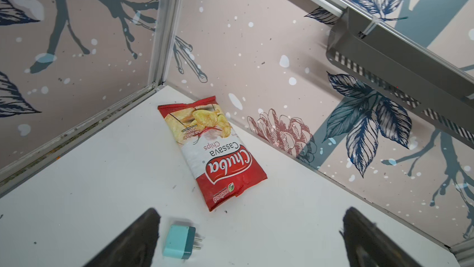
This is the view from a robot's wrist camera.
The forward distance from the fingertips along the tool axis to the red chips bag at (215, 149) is 30.9 cm.
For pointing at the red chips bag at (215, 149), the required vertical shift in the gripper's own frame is down.
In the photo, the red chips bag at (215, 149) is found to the left of the gripper.
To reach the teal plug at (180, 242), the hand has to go left.
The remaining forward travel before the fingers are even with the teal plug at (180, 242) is 12.7 cm.
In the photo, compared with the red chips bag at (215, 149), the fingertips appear lower.
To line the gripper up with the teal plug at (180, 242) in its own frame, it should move 11.3 cm left and 23.7 cm down.
